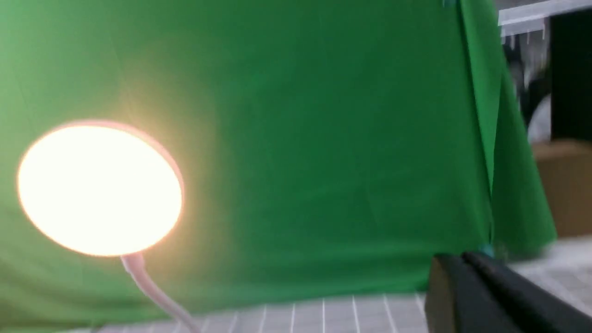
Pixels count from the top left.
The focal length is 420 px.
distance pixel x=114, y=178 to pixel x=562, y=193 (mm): 747
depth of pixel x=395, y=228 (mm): 662
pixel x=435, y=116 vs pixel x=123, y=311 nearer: pixel x=435, y=116
